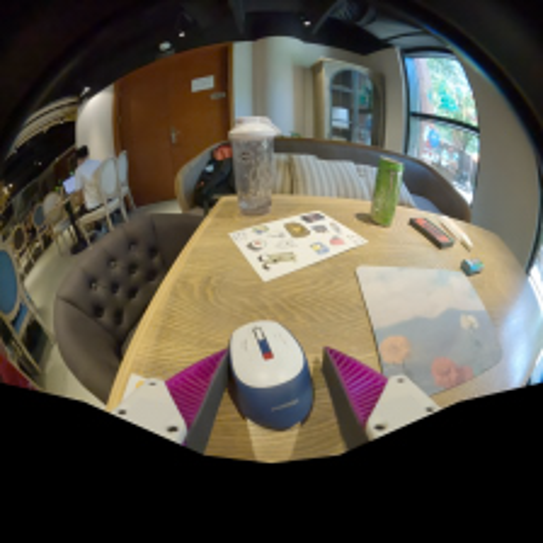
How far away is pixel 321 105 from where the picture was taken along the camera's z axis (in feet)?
6.22

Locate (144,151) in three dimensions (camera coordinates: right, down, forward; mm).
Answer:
(-1959, -1833, 2406)

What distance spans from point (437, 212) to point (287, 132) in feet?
6.95

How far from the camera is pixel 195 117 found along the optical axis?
2.23m

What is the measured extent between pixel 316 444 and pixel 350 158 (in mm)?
1546

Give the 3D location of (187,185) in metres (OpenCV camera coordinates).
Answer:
(-0.492, -0.501, 1.102)

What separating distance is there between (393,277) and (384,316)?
8.6cm

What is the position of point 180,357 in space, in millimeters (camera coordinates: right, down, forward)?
(-98, 93, 200)

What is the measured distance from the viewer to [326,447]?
0.13 m

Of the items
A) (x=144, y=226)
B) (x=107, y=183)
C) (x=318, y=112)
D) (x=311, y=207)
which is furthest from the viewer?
(x=318, y=112)

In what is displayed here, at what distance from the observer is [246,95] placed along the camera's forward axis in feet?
6.78

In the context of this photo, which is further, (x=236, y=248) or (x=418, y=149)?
(x=418, y=149)

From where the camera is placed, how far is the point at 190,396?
0.09m

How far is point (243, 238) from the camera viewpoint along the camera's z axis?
383 millimetres

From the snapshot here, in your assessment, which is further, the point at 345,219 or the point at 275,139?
the point at 275,139

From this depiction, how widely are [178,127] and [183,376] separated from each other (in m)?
3.29

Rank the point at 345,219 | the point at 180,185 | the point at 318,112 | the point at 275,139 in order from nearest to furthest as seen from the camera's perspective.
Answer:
the point at 345,219, the point at 180,185, the point at 275,139, the point at 318,112

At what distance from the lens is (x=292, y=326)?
9.16 inches

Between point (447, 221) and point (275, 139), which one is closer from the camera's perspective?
point (447, 221)

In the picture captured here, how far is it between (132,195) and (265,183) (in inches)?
136.53

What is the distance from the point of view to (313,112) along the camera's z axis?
218.1 centimetres

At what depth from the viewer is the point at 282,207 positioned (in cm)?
49.0

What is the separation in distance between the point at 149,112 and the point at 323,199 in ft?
10.81
